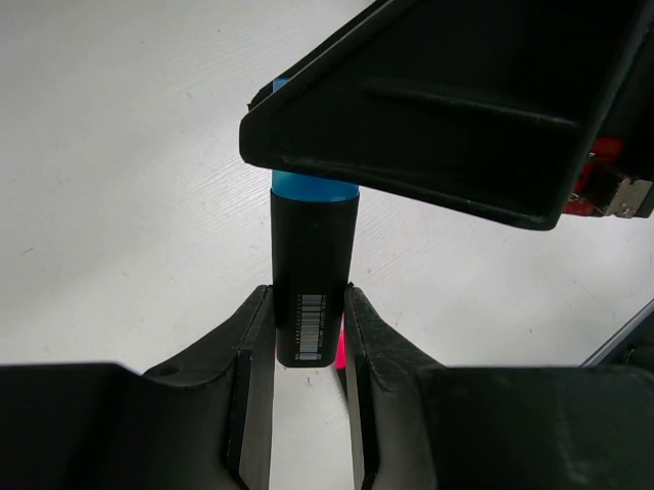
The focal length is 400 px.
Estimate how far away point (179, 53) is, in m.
0.395
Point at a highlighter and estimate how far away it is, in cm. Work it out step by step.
Location: (309, 287)
Edges: (272, 268), (347, 276)
Apparent size = √((347 − 272)² + (276 − 268)²) = 75 px
Physical size ≈ 2.5 cm
Distance = focal length × physical size / apparent size = 400 × 2.5 / 75 = 13.3 cm
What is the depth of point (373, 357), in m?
0.081
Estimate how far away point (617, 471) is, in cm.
2.9
